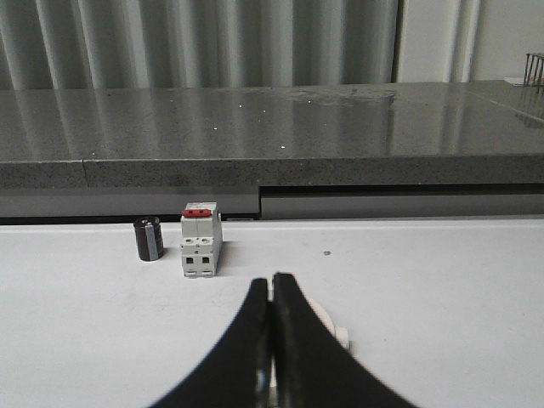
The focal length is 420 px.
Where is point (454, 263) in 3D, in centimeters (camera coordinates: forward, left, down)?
(47.4, -20.8, 7.8)

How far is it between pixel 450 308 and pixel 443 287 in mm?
33

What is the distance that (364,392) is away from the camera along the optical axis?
0.208 feet

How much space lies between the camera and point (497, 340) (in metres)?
0.365

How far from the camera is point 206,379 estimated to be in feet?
0.224

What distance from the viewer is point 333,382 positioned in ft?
0.218

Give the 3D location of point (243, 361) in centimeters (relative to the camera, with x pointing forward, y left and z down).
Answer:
(7.4, 0.4, 2.9)

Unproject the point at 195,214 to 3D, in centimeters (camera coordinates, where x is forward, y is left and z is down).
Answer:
(45.1, 8.0, 2.2)

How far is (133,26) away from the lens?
1001mm

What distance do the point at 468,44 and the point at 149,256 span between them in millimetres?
879

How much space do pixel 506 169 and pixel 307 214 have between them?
0.256 m

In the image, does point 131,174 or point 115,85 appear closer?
point 131,174

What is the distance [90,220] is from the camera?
1.964 feet

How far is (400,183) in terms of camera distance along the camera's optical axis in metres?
0.542

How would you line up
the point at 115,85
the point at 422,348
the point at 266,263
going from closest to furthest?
the point at 422,348 < the point at 266,263 < the point at 115,85

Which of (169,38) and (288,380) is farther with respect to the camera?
(169,38)

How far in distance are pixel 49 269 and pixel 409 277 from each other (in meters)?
0.406

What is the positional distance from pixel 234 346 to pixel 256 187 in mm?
490

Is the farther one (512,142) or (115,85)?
(115,85)

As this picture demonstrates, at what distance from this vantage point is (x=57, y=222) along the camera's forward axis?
1.966 ft

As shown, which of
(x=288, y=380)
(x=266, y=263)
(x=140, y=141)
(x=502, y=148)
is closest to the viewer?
(x=288, y=380)

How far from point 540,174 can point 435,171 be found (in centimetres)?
12.9

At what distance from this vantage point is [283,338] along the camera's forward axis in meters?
0.084
